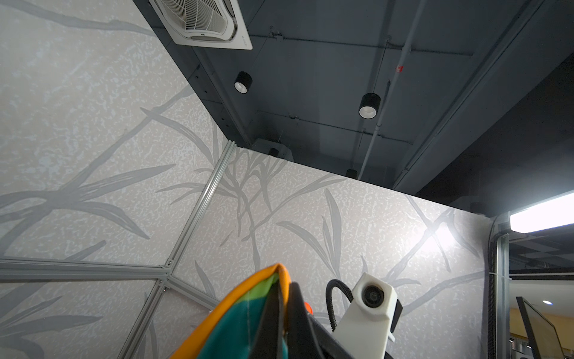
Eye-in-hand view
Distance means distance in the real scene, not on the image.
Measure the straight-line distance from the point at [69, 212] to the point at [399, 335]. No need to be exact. 36 inches
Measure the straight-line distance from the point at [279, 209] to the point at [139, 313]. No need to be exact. 24 inches
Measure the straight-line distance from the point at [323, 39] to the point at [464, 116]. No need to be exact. 68 inches
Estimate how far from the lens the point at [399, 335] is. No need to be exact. 24 inches
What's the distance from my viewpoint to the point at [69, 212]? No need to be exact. 18 inches
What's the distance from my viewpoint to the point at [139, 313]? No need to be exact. 28 inches
